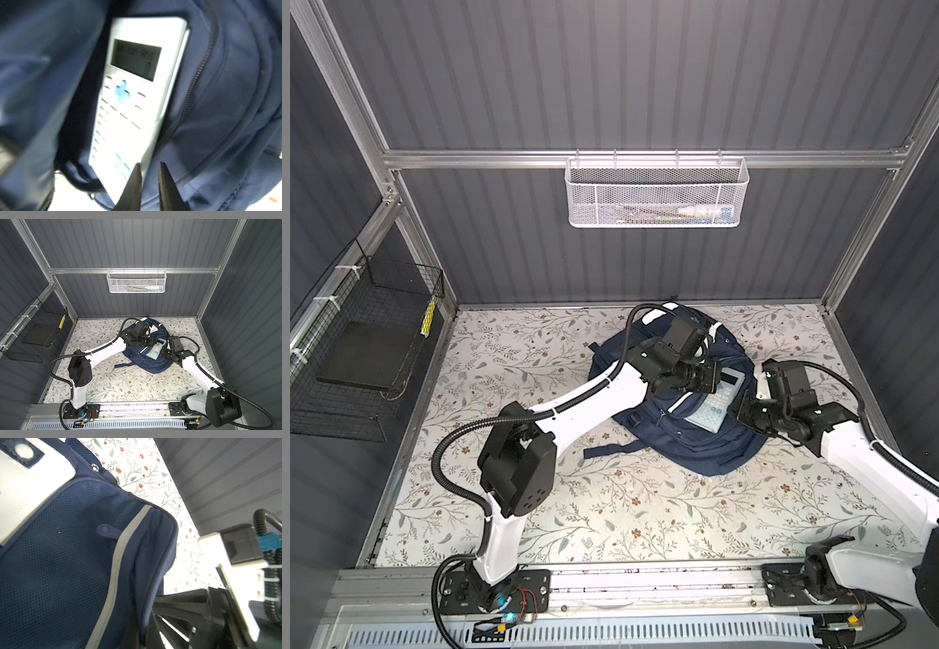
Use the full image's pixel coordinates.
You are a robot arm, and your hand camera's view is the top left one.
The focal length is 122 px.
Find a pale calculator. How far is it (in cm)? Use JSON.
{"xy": [133, 89], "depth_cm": 11.0}
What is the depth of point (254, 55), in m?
0.082
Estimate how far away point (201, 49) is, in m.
0.090
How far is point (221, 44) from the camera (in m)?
0.084
